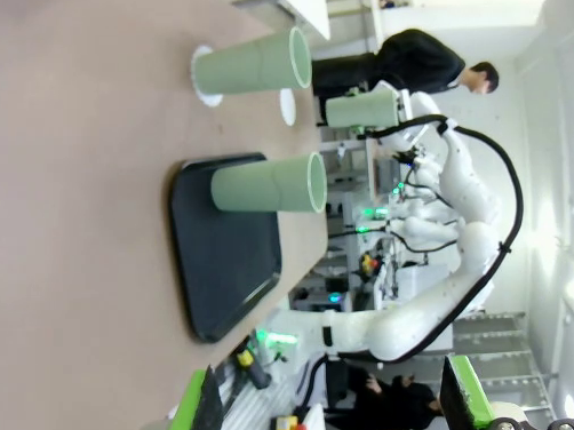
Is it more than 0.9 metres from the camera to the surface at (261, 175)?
no
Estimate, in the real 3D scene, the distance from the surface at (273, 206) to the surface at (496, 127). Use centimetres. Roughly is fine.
around 510 centimetres
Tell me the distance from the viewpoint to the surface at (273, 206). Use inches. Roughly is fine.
around 24 inches
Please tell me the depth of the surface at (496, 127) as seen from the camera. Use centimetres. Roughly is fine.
around 479 centimetres
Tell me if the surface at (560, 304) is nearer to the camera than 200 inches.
yes
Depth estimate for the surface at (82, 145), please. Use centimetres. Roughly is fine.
around 39 centimetres
